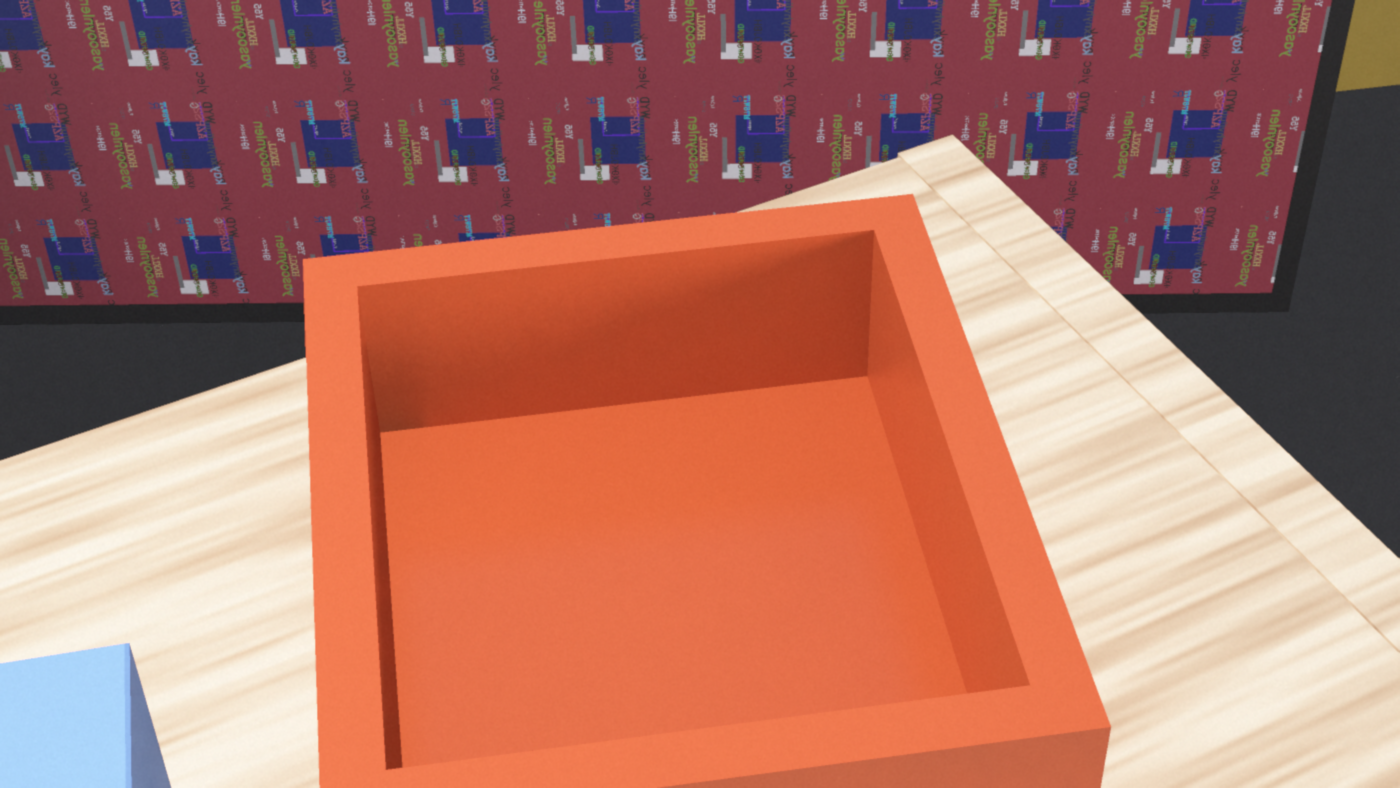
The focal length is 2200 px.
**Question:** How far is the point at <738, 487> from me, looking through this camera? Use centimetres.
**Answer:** 29.6

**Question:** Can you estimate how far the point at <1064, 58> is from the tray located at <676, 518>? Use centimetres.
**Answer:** 58.2

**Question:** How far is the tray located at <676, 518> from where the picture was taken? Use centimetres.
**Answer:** 29.2

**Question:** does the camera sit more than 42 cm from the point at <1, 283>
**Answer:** Yes

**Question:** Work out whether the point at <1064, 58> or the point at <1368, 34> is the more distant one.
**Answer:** point at <1368, 34>

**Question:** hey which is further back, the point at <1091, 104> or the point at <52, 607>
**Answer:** point at <1091, 104>

